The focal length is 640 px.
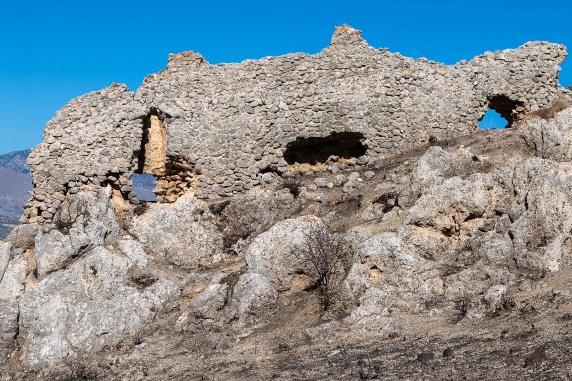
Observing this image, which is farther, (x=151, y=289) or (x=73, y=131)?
(x=73, y=131)

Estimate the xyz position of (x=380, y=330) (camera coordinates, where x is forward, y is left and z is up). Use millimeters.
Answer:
(9165, -1362, -2016)

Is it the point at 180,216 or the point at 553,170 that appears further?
the point at 180,216

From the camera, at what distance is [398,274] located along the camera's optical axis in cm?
1009

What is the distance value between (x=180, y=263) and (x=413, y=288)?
5.62 m

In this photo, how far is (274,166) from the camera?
1567 cm

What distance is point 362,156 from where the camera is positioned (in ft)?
52.5

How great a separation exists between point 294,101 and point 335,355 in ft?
28.4

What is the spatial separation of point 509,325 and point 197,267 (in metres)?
7.25

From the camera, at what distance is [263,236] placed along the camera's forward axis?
11.8 m

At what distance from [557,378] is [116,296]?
338 inches

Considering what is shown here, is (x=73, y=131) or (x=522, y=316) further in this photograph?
(x=73, y=131)

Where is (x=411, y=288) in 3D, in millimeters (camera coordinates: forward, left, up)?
(9928, -1958, -1535)

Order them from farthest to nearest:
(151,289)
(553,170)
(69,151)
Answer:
(69,151) > (151,289) > (553,170)

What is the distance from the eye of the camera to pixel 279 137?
51.7ft

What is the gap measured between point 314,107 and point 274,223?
3.53 meters

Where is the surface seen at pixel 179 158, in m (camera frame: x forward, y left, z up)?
(15.56, 2.60, 0.79)

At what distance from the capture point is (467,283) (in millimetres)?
9542

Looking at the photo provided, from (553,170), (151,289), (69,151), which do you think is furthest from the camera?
(69,151)

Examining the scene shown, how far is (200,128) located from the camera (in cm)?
1566

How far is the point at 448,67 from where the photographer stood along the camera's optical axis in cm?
1643

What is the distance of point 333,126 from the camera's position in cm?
1588

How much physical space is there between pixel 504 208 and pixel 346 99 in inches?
255
